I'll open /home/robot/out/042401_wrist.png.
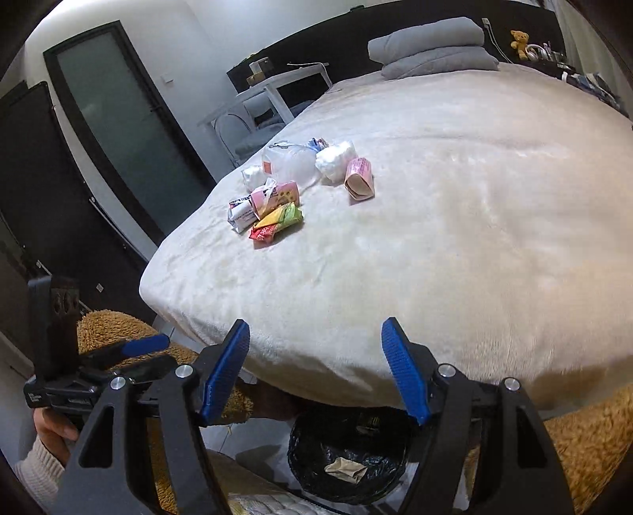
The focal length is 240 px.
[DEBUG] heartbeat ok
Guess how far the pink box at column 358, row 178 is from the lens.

About 26.1 centimeters.

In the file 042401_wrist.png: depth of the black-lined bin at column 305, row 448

About 42.2 centimeters.

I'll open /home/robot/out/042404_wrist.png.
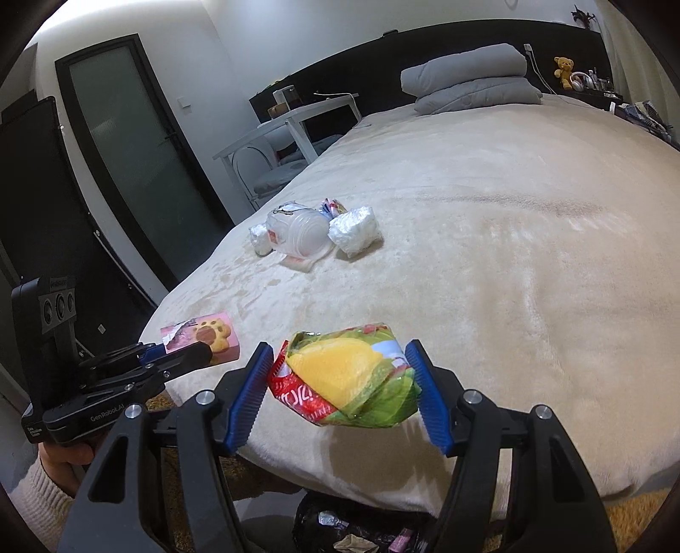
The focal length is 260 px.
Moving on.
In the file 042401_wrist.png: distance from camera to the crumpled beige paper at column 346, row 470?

About 39.5 centimeters.

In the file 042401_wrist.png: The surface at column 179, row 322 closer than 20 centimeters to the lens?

Nope.

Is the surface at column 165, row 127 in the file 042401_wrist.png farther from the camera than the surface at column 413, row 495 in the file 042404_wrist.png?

Yep.

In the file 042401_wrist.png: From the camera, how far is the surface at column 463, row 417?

About 5.0 centimeters.

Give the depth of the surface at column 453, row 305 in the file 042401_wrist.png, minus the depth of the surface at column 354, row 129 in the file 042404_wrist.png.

-118.1 centimeters.

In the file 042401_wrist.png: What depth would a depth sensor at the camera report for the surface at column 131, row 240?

About 118.2 centimeters.

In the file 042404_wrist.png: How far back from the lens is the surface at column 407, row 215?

About 32.9 centimeters.

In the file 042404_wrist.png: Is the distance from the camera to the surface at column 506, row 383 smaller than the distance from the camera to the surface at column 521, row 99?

Yep.

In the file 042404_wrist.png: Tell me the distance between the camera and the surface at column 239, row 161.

About 152.0 centimeters.

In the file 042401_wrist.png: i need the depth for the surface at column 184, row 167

About 150.6 centimeters.

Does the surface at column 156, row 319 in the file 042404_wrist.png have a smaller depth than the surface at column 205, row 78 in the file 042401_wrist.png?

Yep.

